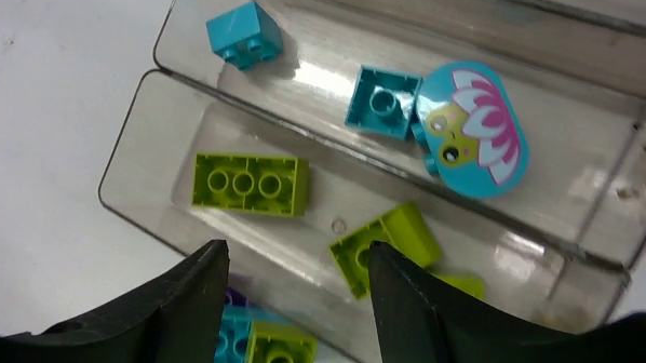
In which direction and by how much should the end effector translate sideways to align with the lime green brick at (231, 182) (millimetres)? Around 37mm to the left.
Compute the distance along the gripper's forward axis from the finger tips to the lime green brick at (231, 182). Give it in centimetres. 7.9cm or so.
